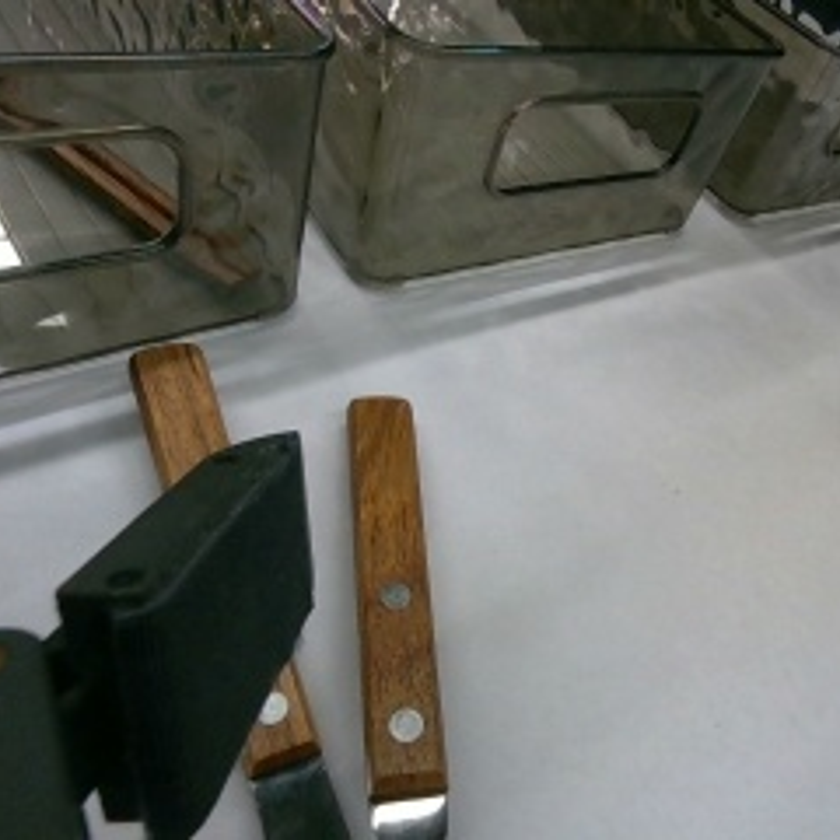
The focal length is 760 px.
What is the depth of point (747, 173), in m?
0.322
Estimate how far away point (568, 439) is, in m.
0.217
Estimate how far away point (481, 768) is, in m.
0.150
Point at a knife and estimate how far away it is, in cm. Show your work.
Location: (397, 656)
Endpoints: (357, 621), (430, 616)
Apparent size = √((430 - 357)² + (621 - 616)²) = 73 px
True size ≈ 1.4 cm
Distance from the camera = focal length · true size / apparent size = 760 · 1.4 / 73 = 14.6 cm
